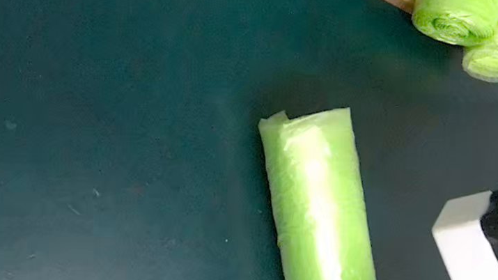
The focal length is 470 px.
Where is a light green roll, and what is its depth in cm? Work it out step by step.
Position in the image: (320, 240)
Endpoints: (280, 259), (370, 244)
Span in the image = √((370 − 280)² + (259 − 244)²) = 91 px
Real span ≈ 4.7 cm
Depth = focal length × real span / span in the image = 470 × 4.7 / 91 = 24.3 cm
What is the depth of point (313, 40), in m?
0.298
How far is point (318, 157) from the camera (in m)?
0.237
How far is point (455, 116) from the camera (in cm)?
36.0
